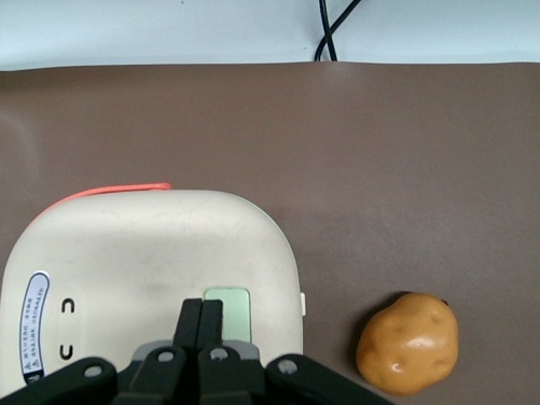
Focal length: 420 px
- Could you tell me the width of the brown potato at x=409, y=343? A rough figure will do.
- Around 9 cm across.
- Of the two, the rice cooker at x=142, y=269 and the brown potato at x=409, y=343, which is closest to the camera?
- I'd say the rice cooker.
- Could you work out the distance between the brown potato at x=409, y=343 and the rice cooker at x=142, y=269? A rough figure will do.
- It's about 22 cm.
